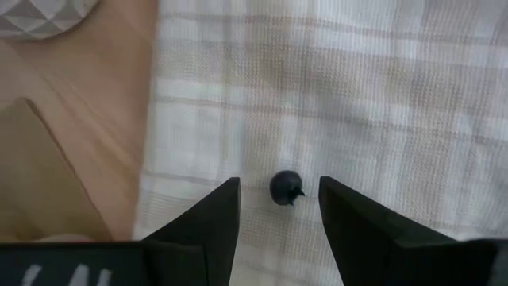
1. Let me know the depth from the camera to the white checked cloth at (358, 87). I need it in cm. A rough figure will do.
~11 centimetres.
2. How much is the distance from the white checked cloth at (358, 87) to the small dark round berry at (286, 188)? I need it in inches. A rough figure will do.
~2 inches.
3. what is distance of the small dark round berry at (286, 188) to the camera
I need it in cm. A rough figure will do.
~11 centimetres.
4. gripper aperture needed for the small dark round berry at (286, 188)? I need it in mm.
~15 millimetres.
